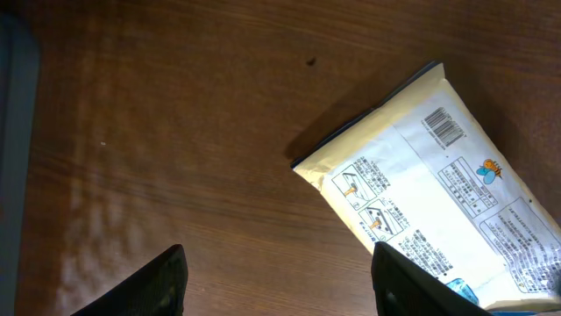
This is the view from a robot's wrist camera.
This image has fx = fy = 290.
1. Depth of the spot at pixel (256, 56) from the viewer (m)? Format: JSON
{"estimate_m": 0.238}
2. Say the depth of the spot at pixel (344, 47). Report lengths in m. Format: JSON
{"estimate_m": 0.233}
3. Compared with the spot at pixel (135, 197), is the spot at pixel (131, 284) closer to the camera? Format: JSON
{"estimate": true}
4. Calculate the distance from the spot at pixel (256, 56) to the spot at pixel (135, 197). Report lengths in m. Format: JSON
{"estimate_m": 0.164}
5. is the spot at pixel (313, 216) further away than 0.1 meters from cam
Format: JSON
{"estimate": true}
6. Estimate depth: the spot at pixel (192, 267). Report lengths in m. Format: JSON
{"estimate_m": 0.257}
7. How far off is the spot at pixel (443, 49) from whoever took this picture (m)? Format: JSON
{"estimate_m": 0.229}
